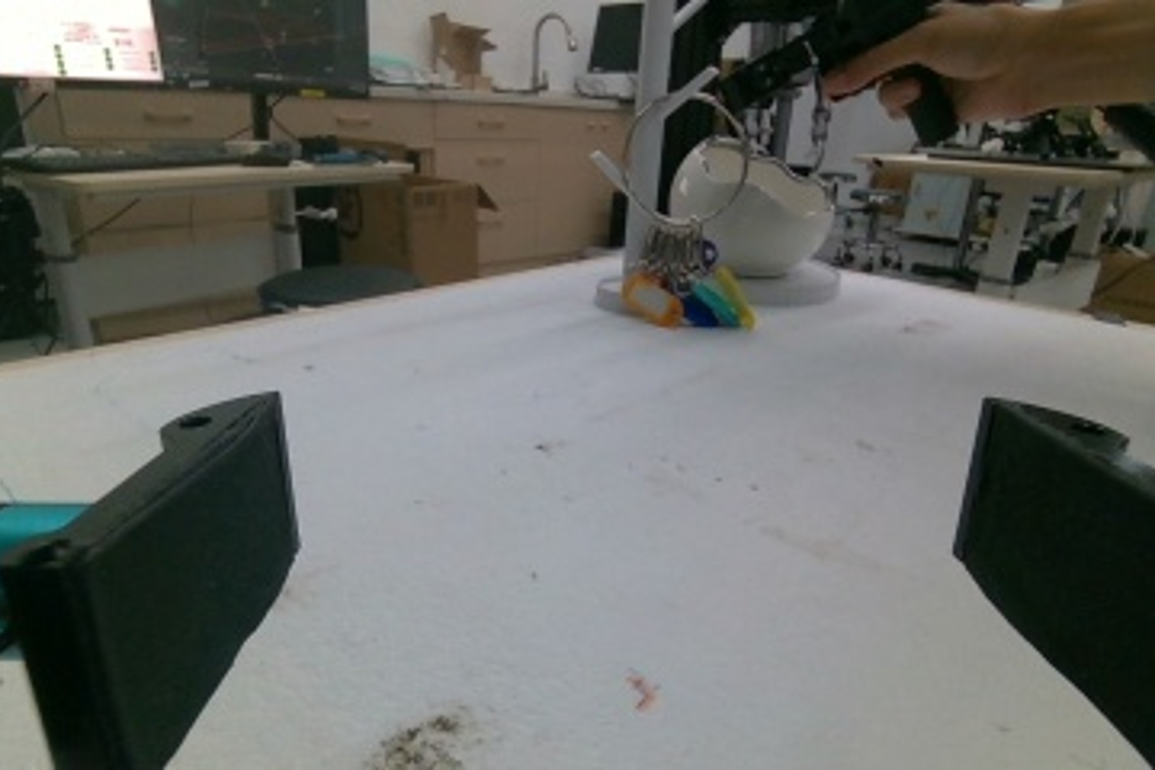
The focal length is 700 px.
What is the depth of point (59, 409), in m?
0.32
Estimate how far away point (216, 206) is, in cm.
193.3
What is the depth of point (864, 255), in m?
3.63
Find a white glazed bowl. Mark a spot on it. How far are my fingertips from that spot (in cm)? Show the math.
Where the fingertips would meet: pixel (614, 431), depth ≈ 11.4 cm
White glazed bowl: pixel (768, 232), depth ≈ 54.3 cm
Ahead = object depth - fingertip depth = 54.3 - 11.4 = 42.9 cm
Right of the fingertips ≈ 15.7 cm
Down from the fingertips ≈ -12.7 cm
Straight-line distance = √(ahead² + right² + down²) = √(42.9² + 15.7² + (-12.7)²) = 47.4 cm
